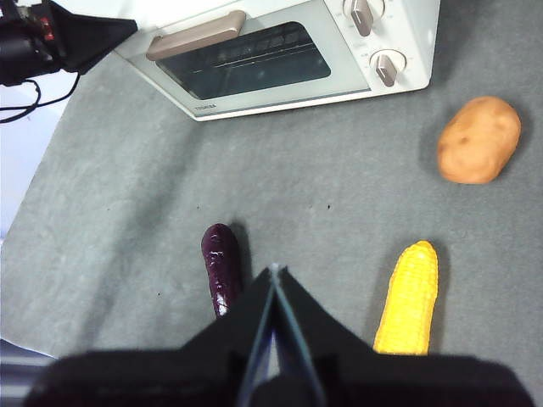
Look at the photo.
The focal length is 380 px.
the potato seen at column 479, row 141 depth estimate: 0.346 m
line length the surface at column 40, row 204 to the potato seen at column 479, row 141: 0.839 m
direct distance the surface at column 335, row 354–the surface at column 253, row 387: 0.022 m
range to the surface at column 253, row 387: 0.082 m
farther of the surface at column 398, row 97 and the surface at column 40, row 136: the surface at column 40, row 136
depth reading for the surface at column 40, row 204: 0.820 m
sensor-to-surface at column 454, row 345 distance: 0.340 m
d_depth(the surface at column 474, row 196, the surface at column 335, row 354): 0.310 m
